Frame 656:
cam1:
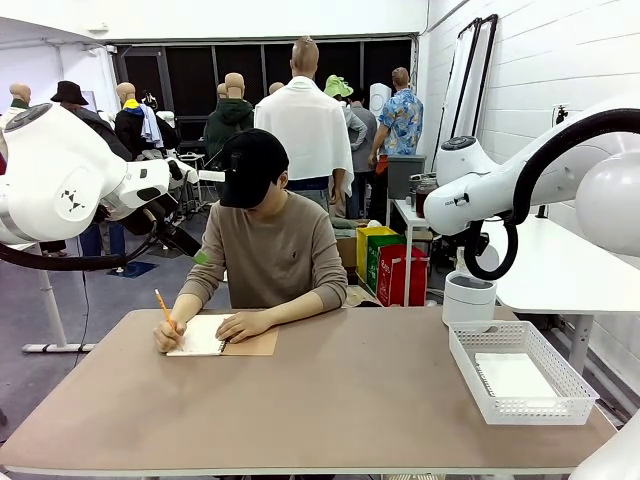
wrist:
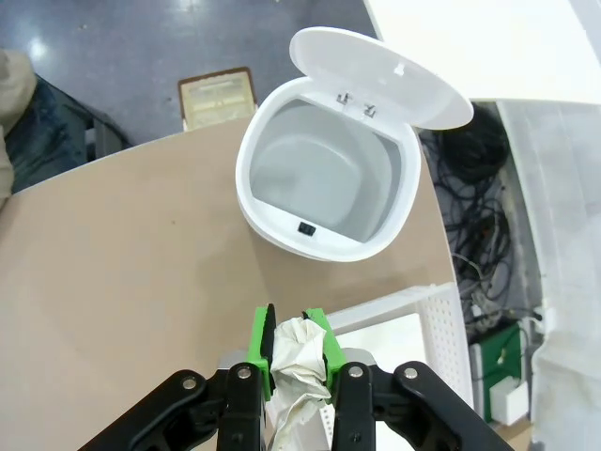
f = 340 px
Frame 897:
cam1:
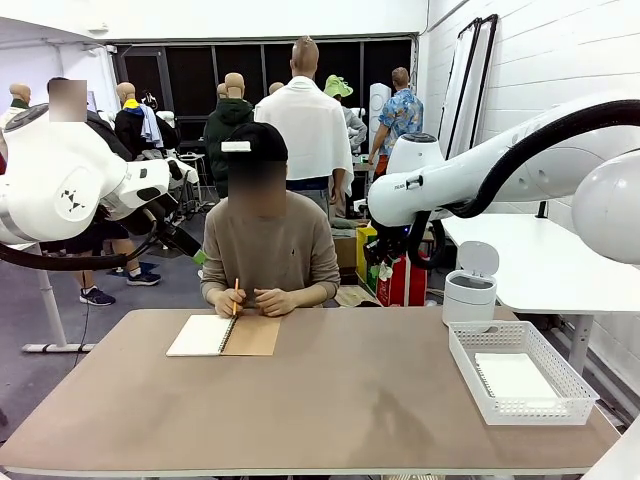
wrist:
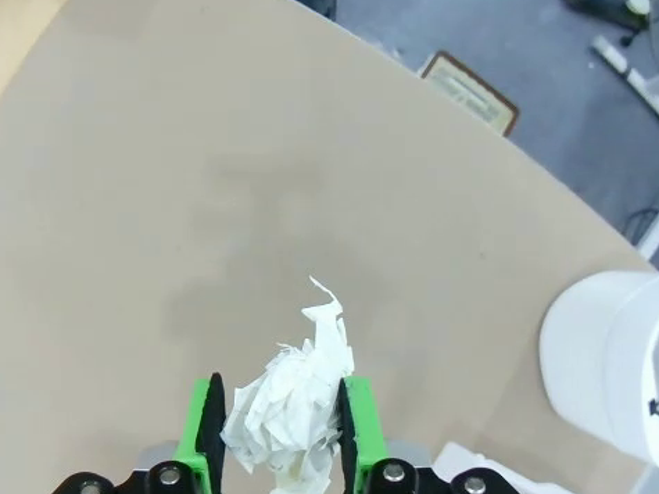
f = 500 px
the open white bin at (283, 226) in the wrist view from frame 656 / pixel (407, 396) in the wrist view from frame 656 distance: 16.2 cm
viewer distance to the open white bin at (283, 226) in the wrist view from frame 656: 23.6 cm
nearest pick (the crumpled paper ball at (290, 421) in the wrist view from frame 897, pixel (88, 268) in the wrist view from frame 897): the crumpled paper ball at (290, 421) in the wrist view from frame 897
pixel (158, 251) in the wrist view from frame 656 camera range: 34.7 cm
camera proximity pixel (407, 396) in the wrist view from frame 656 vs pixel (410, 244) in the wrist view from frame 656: pixel (407, 396) in the wrist view from frame 656
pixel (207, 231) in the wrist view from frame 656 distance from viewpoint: 35.5 cm
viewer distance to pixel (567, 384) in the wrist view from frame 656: 109.7 cm
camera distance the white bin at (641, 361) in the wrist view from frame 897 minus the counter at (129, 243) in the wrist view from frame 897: -8.2 cm
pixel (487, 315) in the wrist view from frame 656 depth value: 134.7 cm
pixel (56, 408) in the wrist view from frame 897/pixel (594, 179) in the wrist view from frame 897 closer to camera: pixel (56, 408) in the wrist view from frame 897
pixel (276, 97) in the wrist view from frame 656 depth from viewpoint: 23.4 cm
